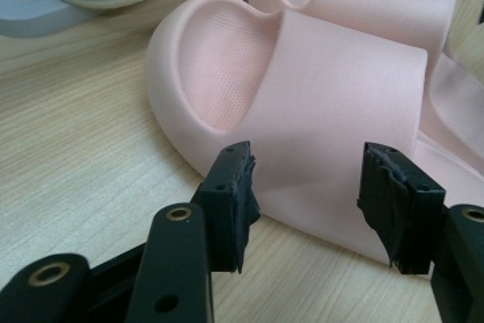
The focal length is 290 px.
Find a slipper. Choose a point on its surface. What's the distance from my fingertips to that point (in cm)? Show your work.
Where the fingertips would meet: at (304, 166), depth: about 11.2 cm
Slipper: at (311, 92), depth: about 14.6 cm
Ahead = object depth - fingertip depth = 14.6 - 11.2 = 3.4 cm
Right of the fingertips: about 0.7 cm
Down from the fingertips: about -3.7 cm
Total distance = sqrt(ahead^2 + right^2 + down^2) = sqrt(3.4^2 + 0.7^2 + (-3.7)^2) = 5.1 cm
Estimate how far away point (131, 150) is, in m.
0.152
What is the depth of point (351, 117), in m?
0.145
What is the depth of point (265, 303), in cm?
14.9
